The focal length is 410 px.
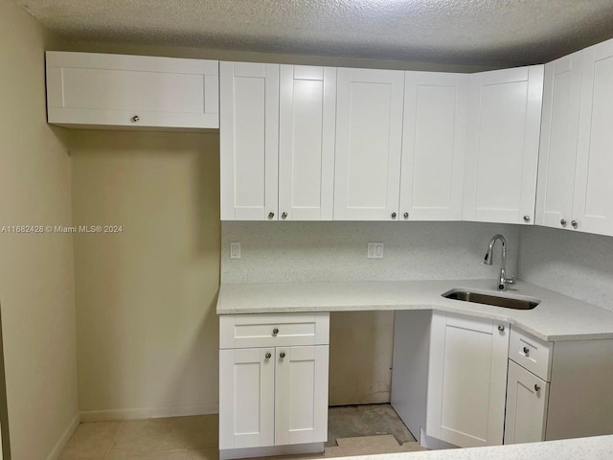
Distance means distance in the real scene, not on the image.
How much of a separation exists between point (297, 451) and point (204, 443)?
61 cm

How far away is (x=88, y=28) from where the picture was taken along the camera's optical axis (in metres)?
2.23

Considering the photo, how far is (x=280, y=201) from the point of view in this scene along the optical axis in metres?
2.42

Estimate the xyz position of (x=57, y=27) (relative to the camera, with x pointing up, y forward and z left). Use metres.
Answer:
(1.10, 2.22, 1.35)

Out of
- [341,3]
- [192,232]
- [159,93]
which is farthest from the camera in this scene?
[192,232]

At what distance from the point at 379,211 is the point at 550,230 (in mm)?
1167

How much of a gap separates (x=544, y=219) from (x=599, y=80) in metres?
0.77

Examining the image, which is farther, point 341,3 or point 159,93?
point 159,93

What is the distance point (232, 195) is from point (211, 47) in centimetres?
97

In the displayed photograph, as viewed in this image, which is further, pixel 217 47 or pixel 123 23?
pixel 217 47

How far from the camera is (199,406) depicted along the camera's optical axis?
2.85 metres

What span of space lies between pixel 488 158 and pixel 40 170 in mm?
2539

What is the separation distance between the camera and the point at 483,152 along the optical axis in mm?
2502

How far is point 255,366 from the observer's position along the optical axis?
2.25 meters

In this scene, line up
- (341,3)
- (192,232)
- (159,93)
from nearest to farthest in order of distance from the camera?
(341,3) → (159,93) → (192,232)

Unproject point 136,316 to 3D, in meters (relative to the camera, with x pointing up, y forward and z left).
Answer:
(-0.58, 2.73, 1.14)

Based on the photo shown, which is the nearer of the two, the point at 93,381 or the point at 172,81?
the point at 172,81

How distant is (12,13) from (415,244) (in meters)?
2.61

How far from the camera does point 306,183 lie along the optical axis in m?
2.44

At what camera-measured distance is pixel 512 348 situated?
214 cm

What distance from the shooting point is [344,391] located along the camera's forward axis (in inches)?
117

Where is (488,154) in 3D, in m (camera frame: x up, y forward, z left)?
(0.46, 2.49, -1.11)

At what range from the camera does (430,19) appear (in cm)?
205
